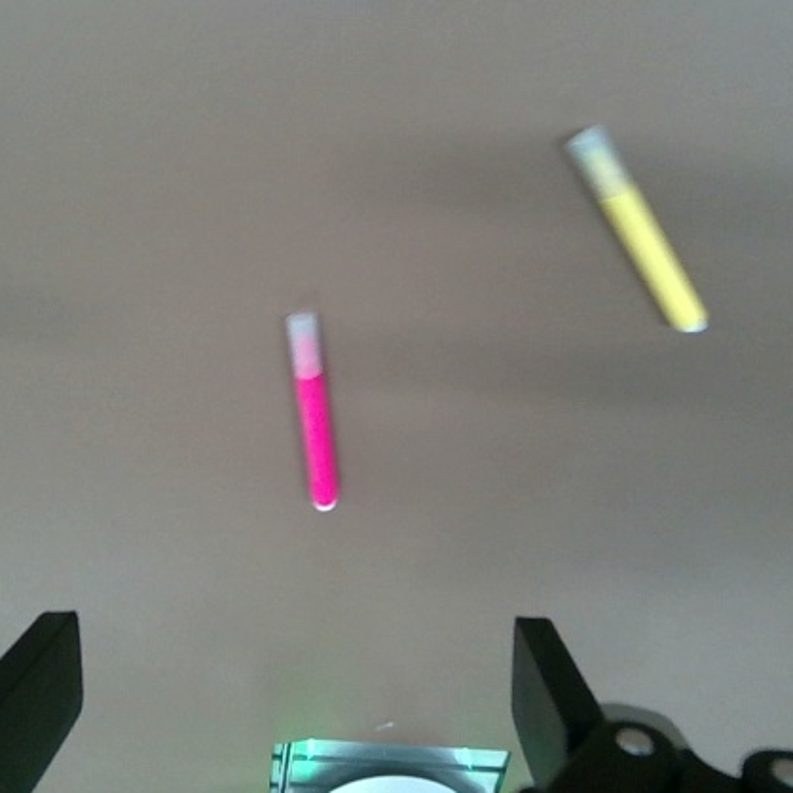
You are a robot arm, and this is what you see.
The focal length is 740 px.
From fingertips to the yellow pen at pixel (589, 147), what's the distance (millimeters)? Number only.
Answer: 295
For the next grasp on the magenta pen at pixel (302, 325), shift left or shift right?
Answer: left
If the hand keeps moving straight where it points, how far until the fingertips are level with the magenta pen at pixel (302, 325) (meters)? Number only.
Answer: 0.256
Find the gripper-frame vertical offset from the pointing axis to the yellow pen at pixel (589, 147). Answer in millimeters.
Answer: 146 up
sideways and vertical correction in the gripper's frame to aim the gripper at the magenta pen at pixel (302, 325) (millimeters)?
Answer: 14 left and 54 up
